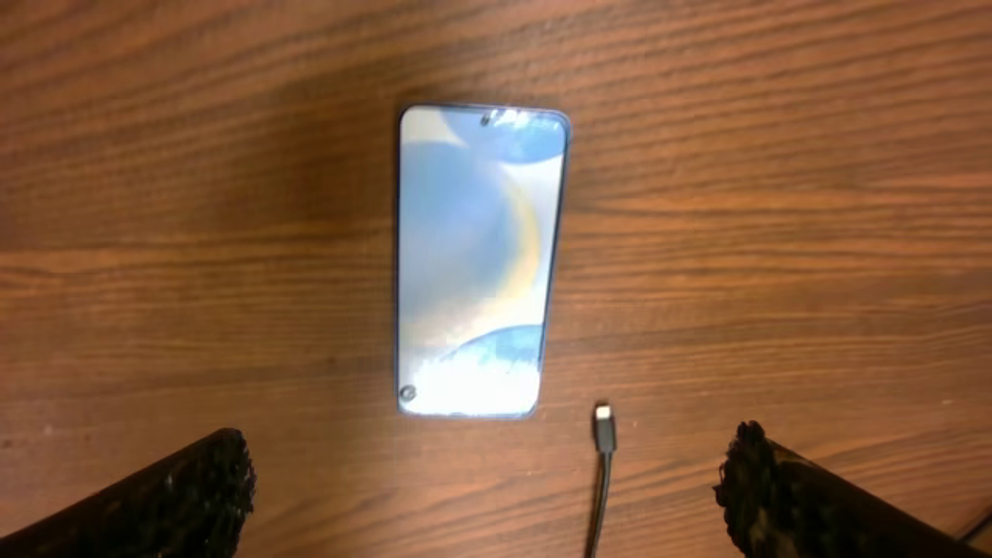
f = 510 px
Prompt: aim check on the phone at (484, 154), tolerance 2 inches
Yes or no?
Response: Yes

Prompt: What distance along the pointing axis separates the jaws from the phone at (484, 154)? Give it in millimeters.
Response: 151 millimeters

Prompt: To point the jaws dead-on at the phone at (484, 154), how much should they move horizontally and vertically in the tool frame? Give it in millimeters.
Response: Left by 5 millimeters, then up by 25 millimeters

